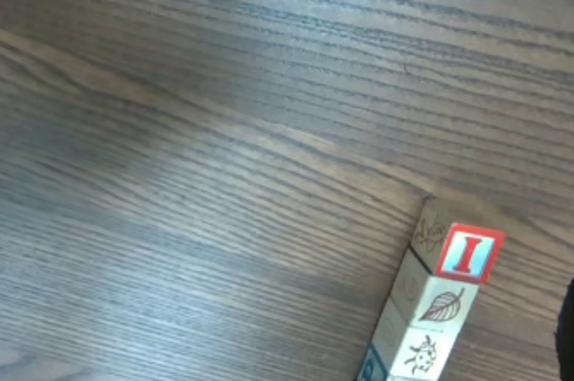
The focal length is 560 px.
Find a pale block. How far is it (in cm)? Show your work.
Position in the image: (433, 299)
Endpoints: (396, 281), (466, 316)
Apparent size = √((466 - 396)² + (316 - 281)²) = 78 px
True size ≈ 3.9 cm
Depth = focal length · true size / apparent size = 560 · 3.9 / 78 = 28.0 cm
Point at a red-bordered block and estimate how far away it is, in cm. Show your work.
Position in the image: (471, 246)
Endpoints: (460, 280), (478, 228)
Apparent size = √((478 - 460)² + (280 - 228)²) = 55 px
True size ≈ 2.8 cm
Depth = focal length · true size / apparent size = 560 · 2.8 / 55 = 28.5 cm
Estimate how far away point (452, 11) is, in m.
0.273
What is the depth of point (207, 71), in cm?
26.5
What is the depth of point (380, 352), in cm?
30.4
